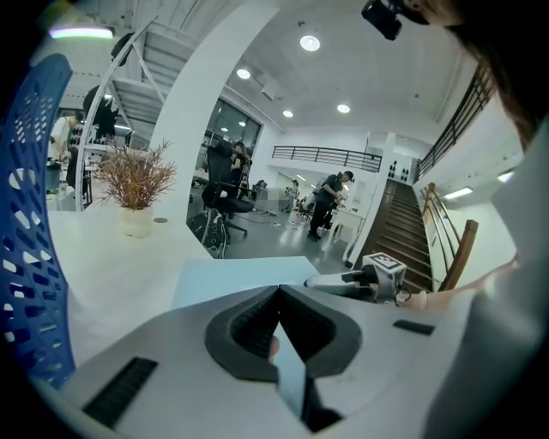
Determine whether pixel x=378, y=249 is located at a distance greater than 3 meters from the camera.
no
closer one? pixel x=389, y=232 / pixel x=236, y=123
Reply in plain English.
Pretty sure it's pixel x=389, y=232.
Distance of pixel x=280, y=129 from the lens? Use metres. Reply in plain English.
About 6.88 meters.
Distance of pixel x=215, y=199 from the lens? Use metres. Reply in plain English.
It's 1.27 meters away.
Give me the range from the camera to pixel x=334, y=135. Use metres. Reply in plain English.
Its depth is about 5.43 meters.
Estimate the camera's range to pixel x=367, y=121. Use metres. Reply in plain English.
Somewhere near 4.30 meters.
